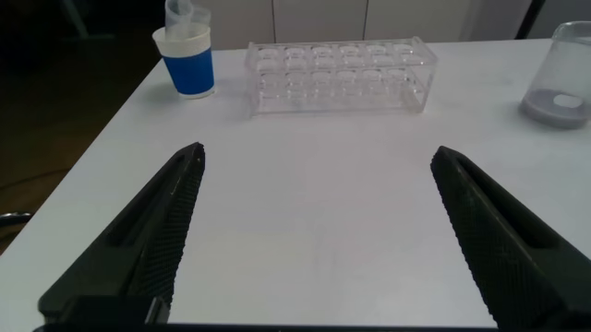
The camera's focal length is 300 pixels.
the bare white table at x=314, y=230 observed depth:
11 inches
the bare white table at x=314, y=230 to pixel x=138, y=263 straight line:
8 inches
point-to-point distance pixel x=560, y=267–pixel x=38, y=126:
95 inches
front-most of pixel x=452, y=237, pixel x=138, y=263:
Pixel x=138, y=263
distant one of pixel x=18, y=22, pixel x=534, y=89:
Pixel x=18, y=22
farther from viewpoint pixel x=560, y=267 vs pixel x=455, y=182:
Pixel x=455, y=182
distance from camera to pixel x=38, y=126:
72 inches
